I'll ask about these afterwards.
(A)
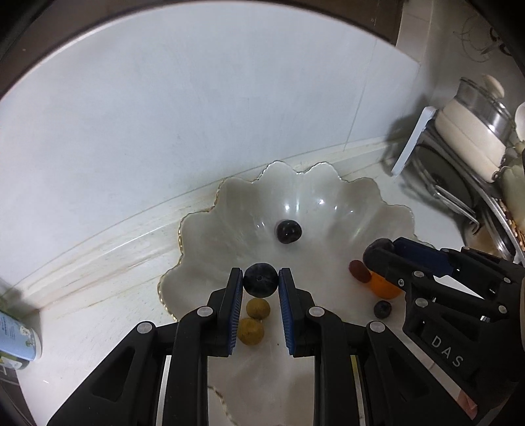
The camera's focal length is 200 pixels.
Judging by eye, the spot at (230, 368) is 13.9 cm from the camera.
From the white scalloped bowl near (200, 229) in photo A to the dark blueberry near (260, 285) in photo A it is 9.6 cm.
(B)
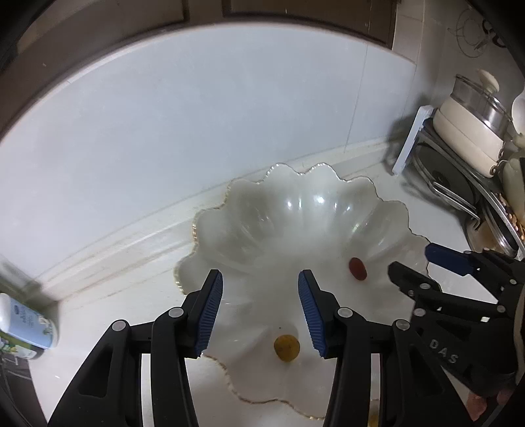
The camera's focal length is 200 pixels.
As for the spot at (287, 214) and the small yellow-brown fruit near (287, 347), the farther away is the spot at (287, 214).
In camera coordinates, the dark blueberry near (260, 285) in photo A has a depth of 11.8 cm.
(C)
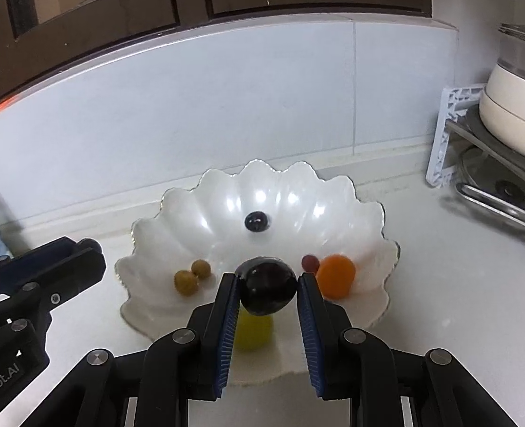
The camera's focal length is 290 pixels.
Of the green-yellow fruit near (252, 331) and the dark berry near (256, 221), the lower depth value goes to the green-yellow fruit.
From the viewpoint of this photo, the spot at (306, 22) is 29.2 cm away.
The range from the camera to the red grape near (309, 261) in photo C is 31.5 cm.
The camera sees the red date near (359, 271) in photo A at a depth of 21.2 cm.
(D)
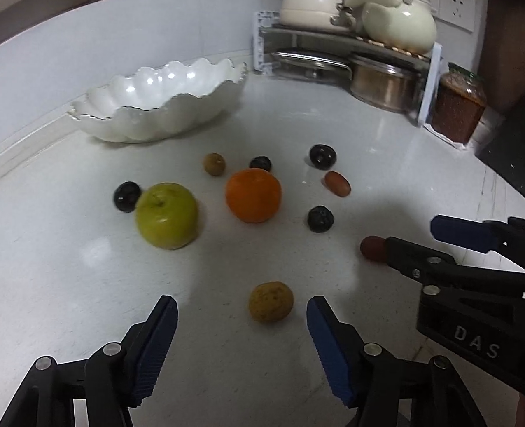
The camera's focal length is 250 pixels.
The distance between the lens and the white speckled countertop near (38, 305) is 13.7 cm.
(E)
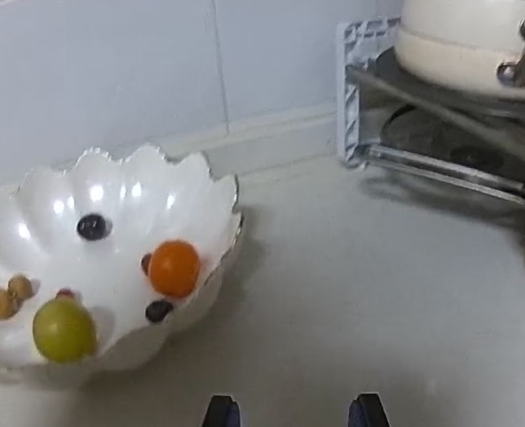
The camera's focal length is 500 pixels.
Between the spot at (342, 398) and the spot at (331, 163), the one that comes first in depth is the spot at (342, 398).
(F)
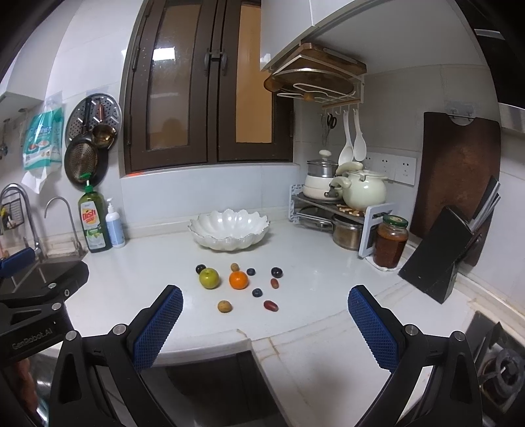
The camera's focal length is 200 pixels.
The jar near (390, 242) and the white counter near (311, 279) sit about 25.6 cm from each other.
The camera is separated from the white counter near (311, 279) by 50.2 cm.
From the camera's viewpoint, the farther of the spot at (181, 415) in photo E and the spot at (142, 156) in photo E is the spot at (142, 156) in photo E.
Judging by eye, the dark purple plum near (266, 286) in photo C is 11.8 cm from the camera.
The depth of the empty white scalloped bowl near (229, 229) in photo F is 79.2 cm.
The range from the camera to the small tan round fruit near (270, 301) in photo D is 13.5 cm.
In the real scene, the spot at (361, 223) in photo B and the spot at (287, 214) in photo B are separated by 10.6 cm, point to point.
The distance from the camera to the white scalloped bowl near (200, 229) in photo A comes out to 18.8 cm.
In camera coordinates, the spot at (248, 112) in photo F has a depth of 80.9 cm.
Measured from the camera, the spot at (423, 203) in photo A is 32.0 cm away.
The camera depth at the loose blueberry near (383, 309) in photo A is 18.3 cm.
